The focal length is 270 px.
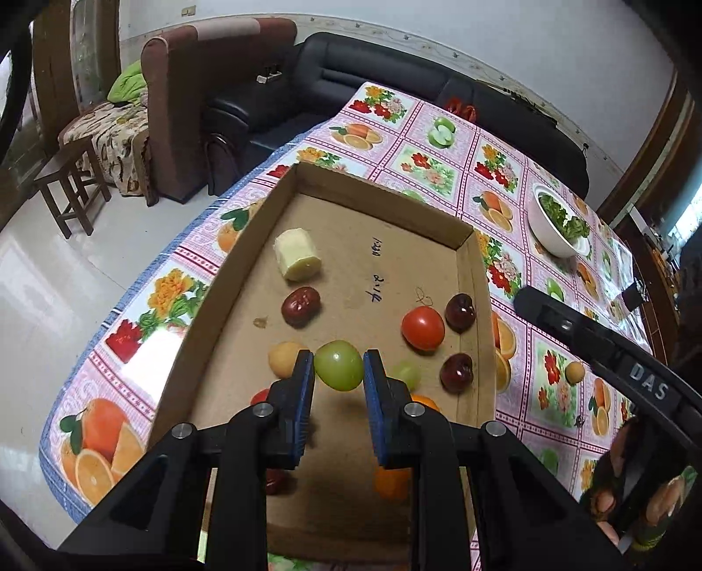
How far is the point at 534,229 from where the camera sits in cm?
34.3

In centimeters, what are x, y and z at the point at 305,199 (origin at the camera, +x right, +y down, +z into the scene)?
(-3.4, -9.3, 27.2)

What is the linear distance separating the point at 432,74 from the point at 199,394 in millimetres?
1548

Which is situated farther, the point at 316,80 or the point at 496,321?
the point at 316,80

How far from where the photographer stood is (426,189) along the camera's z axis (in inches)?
13.23

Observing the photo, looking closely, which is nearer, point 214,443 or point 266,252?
point 214,443

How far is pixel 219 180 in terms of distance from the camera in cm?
123.4

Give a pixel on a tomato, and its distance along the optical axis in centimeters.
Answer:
(422, 328), 18.8 centimeters

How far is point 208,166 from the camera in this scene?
1189 millimetres

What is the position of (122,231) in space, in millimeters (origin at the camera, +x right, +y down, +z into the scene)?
(-1161, -306, 1095)

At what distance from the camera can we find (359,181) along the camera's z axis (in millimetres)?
253

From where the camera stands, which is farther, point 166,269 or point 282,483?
point 166,269

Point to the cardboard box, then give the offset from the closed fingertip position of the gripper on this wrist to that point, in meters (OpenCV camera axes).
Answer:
(377, 200), offset (0.042, -0.124, 0.134)

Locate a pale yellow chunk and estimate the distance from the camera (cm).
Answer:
(297,255), 19.6 cm

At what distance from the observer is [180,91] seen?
2.483 feet

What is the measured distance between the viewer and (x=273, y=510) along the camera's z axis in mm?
123

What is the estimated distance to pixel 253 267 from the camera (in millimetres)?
215

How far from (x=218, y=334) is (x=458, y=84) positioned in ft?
4.975

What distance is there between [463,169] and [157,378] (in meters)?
0.491

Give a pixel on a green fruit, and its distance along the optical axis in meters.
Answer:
(339, 371), 0.112 meters

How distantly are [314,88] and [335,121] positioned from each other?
1.080 metres

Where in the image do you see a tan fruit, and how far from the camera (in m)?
[281,359], 0.160 m
